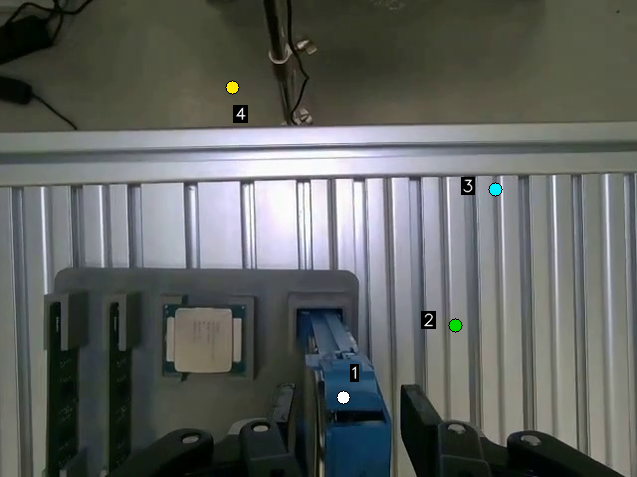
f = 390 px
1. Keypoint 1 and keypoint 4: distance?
About 1.155 meters.
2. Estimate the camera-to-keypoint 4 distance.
About 1.130 meters.
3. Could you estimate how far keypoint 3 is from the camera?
About 0.283 meters.
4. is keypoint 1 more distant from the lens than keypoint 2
No.
